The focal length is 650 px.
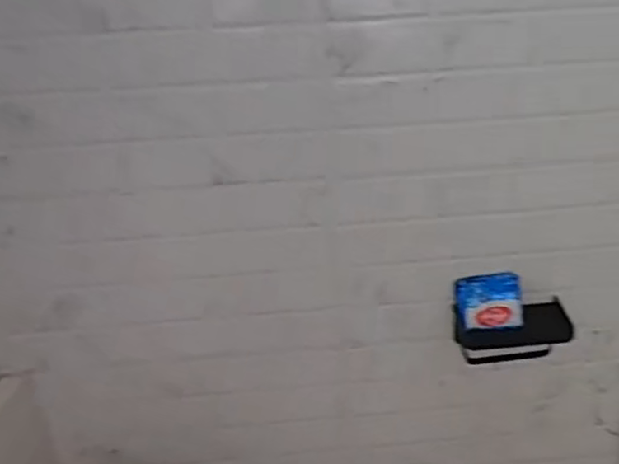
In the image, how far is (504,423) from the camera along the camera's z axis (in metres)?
1.176

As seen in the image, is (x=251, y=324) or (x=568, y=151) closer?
(x=568, y=151)

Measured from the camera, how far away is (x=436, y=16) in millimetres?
845

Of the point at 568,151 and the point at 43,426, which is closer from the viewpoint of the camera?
the point at 568,151

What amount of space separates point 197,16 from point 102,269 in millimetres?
432

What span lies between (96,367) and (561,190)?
32.20 inches

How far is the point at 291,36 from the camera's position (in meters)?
0.857

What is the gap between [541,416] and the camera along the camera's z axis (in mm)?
1172

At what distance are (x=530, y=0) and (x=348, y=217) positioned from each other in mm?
400

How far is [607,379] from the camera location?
111.5cm

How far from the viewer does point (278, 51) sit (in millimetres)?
865

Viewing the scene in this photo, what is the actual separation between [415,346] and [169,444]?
1.570ft

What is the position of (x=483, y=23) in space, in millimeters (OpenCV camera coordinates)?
(235, -282, 853)

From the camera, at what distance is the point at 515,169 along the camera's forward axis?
3.133 feet

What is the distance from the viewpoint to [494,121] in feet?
3.034

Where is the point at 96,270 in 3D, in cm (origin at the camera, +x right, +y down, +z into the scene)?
(-33.3, 6.1, 105.0)

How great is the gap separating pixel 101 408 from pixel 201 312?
233mm

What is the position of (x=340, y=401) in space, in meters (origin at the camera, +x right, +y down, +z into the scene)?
(0.058, 0.309, 1.178)

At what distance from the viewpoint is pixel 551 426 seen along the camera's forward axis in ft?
3.866

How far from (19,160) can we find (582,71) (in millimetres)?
812

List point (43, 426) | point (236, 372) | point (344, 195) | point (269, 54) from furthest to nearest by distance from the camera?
point (236, 372)
point (43, 426)
point (344, 195)
point (269, 54)

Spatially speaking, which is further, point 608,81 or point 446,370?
point 446,370

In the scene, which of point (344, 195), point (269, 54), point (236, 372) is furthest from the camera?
point (236, 372)
